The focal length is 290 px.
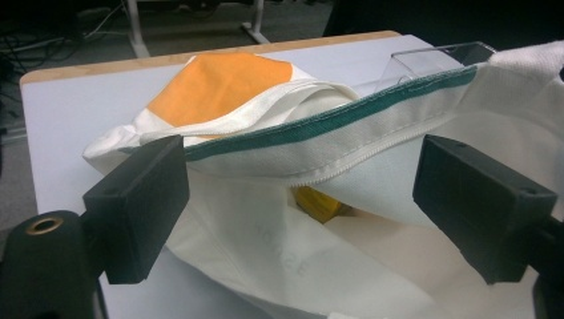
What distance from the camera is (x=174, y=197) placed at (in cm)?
8.8

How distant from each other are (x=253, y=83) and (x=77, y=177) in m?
0.19

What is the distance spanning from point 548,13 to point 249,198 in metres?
0.99

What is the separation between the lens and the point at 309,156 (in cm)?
13.9

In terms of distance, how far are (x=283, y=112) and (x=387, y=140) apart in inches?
3.91

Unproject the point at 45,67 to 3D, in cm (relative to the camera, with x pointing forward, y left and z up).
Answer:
(137.8, 113.7, 44.6)

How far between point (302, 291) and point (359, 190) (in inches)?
3.84

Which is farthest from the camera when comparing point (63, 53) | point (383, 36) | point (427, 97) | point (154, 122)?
point (63, 53)

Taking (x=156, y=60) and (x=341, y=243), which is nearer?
(x=341, y=243)

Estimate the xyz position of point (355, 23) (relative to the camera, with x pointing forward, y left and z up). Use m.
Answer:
(1.491, -0.382, 0.709)

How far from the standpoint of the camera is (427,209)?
0.308 feet

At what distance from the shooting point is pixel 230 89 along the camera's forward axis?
0.882 feet

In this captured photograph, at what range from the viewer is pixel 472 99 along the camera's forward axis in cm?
13.8

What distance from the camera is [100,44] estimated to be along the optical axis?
5.233 ft

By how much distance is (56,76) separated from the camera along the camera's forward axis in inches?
15.53

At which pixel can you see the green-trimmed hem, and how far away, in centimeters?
(346, 120), 13.2 centimeters

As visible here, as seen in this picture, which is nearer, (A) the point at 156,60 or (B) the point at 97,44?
(A) the point at 156,60

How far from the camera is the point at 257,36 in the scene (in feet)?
6.50
